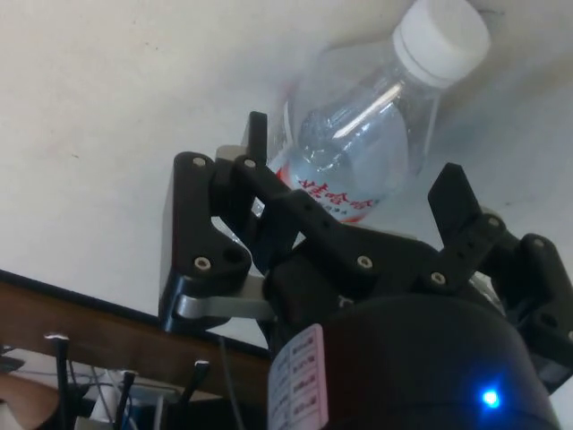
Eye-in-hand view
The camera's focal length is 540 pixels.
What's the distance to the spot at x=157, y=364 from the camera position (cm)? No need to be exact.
107 centimeters, roughly.
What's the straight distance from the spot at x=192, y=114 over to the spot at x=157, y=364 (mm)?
Around 864 millimeters.
